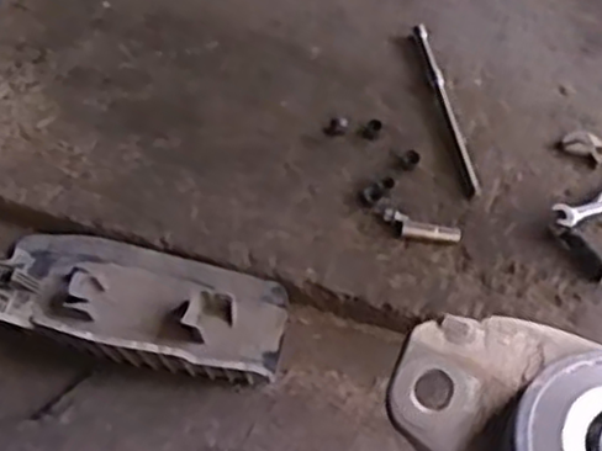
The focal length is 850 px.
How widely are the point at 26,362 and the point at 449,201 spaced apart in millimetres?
637

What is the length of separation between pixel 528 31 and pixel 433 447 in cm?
134.5

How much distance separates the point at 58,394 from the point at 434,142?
663 millimetres

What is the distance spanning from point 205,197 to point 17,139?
0.323m

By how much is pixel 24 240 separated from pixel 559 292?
768 millimetres

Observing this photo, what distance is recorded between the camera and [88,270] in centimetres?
117.8

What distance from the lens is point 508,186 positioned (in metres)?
1.274

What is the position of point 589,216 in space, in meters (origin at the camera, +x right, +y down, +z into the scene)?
(0.407, -0.013, 1.224)

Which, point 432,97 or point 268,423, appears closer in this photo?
point 268,423

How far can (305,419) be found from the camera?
1083mm

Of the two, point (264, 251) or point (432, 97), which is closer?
point (264, 251)

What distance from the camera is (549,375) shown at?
28.1 centimetres

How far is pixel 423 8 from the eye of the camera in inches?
60.35

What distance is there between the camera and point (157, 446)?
101.5cm

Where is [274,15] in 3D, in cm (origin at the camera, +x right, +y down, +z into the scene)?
(-4.8, -37.9, 152.3)

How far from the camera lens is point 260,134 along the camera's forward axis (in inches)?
51.96

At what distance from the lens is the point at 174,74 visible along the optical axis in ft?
4.673

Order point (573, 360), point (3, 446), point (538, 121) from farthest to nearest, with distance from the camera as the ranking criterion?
1. point (538, 121)
2. point (3, 446)
3. point (573, 360)

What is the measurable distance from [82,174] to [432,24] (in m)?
0.668

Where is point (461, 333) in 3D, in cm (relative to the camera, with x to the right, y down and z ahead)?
(5.3, 3.6, 28.4)

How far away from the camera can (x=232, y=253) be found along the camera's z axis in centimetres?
118.1

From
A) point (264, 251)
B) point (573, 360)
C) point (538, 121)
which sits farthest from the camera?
point (538, 121)

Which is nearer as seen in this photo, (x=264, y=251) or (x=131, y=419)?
(x=131, y=419)
